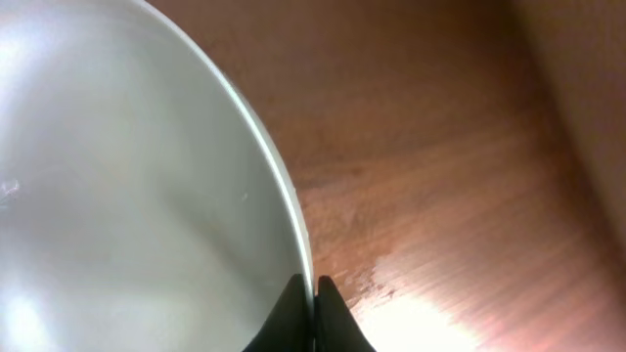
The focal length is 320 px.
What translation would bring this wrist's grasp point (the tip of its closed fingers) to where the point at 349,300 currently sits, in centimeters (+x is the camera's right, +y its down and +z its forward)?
(4.2, 9.9, 24.1)

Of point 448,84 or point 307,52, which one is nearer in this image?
point 307,52

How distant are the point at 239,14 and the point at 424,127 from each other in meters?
0.276

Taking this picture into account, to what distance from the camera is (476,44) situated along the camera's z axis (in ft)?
1.654

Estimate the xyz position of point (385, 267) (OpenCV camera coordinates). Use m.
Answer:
(0.086, 0.105, 0.359)

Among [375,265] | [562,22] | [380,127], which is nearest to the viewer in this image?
[375,265]

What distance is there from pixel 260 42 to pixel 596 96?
48.1 cm

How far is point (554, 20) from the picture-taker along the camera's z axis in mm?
466

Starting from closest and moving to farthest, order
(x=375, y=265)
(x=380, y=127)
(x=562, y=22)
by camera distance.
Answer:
(x=375, y=265), (x=380, y=127), (x=562, y=22)

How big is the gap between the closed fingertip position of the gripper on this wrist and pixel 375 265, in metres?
0.279

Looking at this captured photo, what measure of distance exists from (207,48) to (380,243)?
293 mm

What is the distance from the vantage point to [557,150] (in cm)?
50.8

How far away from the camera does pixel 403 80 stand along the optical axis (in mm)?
434

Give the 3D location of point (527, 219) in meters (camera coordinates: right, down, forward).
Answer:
(0.312, 0.064, 0.450)

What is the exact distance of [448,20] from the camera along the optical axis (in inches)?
19.51

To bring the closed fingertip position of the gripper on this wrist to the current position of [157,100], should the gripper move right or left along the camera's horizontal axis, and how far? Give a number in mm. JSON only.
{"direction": "left", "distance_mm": 54}

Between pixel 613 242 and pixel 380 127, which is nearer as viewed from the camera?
pixel 380 127

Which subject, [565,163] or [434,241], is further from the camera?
[565,163]

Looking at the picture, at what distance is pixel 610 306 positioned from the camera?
1.528 feet

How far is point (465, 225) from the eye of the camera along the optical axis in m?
0.410

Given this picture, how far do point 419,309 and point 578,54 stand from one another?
43.2 centimetres

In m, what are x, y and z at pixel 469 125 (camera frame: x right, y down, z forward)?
(0.231, -0.071, 0.456)

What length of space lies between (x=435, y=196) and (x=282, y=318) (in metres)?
0.377

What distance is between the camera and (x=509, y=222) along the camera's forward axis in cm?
43.7

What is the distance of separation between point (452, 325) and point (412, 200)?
152 millimetres

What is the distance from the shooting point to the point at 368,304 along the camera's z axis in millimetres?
341

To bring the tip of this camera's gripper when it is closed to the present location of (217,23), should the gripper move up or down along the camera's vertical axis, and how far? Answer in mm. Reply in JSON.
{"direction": "up", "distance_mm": 208}
